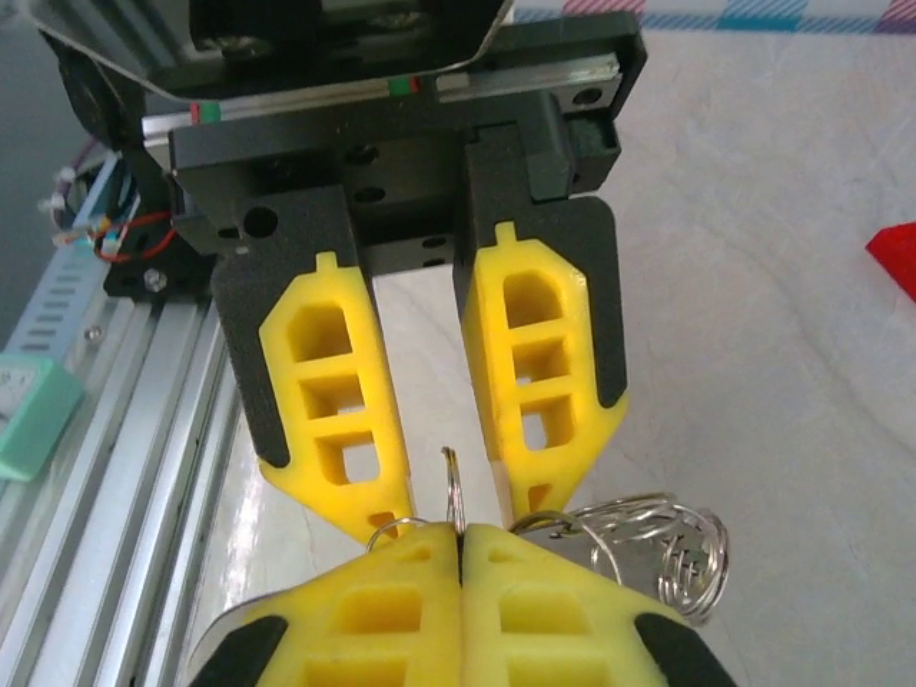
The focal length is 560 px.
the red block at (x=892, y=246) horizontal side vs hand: Right
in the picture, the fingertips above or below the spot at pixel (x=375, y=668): Above
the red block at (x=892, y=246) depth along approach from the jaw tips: 31.0 cm
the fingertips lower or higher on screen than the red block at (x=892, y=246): Lower
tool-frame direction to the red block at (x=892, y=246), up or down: Down
